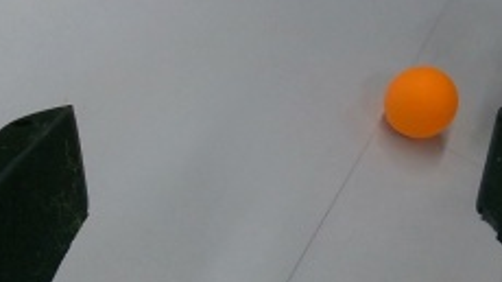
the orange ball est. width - 38 millimetres.
